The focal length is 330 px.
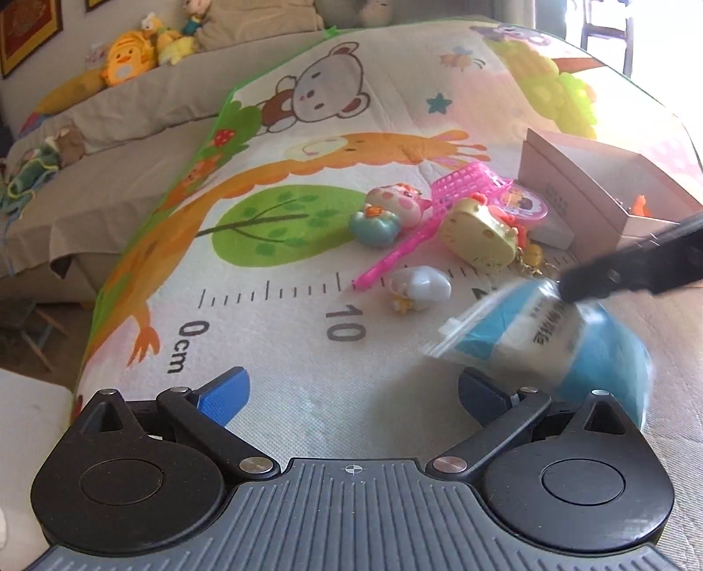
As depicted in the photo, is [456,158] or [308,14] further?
[308,14]

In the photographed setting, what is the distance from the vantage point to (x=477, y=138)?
1.511 ft

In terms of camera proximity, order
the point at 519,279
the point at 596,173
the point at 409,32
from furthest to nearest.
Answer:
the point at 409,32
the point at 596,173
the point at 519,279

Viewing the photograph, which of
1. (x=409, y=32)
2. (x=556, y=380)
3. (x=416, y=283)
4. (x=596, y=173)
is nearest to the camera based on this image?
(x=556, y=380)

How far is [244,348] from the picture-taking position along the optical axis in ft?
0.621

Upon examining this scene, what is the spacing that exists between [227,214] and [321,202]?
3.87 inches

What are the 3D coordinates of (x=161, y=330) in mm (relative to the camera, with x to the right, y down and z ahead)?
(-135, 28, 203)

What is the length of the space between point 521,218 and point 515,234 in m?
0.017

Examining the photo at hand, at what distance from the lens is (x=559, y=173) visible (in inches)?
9.87

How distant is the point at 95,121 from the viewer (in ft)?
3.190

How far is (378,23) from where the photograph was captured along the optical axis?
3.000 feet

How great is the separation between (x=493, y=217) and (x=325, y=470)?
197 mm

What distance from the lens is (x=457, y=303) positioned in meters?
0.210

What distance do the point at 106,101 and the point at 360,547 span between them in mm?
1641

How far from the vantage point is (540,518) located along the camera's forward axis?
40mm

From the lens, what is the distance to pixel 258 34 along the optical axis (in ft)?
2.856

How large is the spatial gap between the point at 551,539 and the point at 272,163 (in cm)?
44.6

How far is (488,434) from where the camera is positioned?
7.1 centimetres

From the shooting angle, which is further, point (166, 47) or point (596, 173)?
point (166, 47)

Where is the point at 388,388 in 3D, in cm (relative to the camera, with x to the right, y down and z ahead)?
(1.9, 5.1, 16.7)

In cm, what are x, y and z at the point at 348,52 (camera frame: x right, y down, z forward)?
(-1.0, -50.7, 56.5)

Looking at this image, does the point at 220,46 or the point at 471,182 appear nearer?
the point at 471,182

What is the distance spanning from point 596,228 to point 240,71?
3.944 ft
